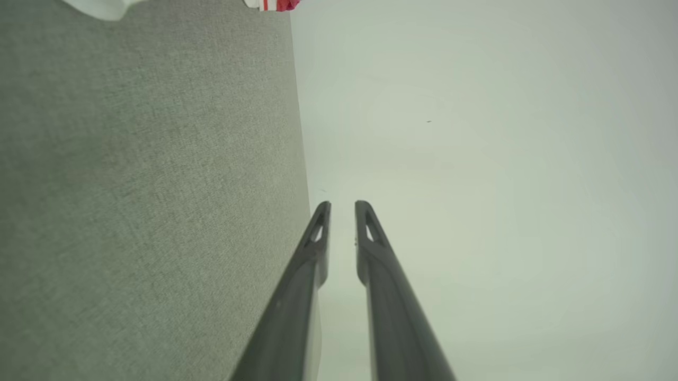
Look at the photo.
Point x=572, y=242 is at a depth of 0.512m.
